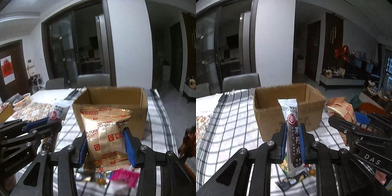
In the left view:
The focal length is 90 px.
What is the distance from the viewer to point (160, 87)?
93.47 inches

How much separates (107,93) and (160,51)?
3624mm

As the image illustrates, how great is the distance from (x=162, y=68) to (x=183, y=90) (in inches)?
55.43

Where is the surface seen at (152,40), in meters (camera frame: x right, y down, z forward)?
(0.752, -0.858, 1.013)

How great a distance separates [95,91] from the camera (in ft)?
1.340

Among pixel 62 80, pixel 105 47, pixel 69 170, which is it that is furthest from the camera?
pixel 105 47

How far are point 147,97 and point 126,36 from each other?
108.0cm

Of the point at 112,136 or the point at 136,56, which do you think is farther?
the point at 136,56

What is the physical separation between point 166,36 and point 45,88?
153.12 inches

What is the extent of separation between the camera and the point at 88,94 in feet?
1.356

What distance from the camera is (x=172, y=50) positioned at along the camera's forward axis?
2.154 metres

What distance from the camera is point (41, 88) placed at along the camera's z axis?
81.01 inches

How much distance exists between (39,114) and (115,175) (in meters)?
0.626

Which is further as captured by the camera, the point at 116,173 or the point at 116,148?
the point at 116,173

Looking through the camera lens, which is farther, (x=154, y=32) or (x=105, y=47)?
(x=154, y=32)

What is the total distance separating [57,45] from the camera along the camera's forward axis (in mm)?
1694

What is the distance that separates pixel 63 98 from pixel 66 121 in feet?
1.065

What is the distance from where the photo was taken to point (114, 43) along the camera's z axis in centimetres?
124.8

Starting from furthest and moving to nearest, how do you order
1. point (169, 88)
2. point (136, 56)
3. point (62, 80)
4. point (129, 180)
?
point (169, 88), point (136, 56), point (62, 80), point (129, 180)

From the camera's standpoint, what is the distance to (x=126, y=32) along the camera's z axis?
1097 millimetres

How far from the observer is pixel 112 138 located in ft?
0.292

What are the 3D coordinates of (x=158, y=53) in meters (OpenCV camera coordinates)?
(2.220, -1.749, 2.698)

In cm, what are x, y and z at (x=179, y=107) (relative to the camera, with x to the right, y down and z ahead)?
(167.3, 17.2, 140.1)
